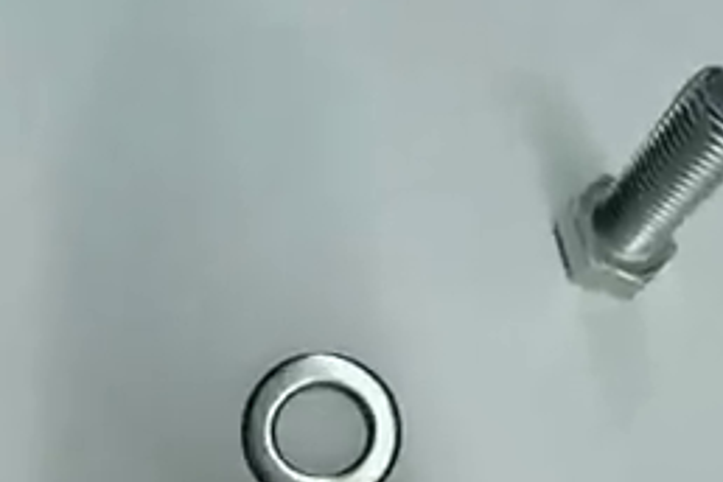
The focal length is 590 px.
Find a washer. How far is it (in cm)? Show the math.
Position in the image: (301, 374)
Opposite edges: (245, 431), (399, 431)
Size in the image = 399 - 245 = 154 px
Real size ≈ 3.6 cm
Distance from the camera = focal length * real size / size in the image = 590 * 3.6 / 154 = 13.8 cm
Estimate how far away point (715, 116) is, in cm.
8.9
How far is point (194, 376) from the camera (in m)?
0.141
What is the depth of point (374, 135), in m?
0.164
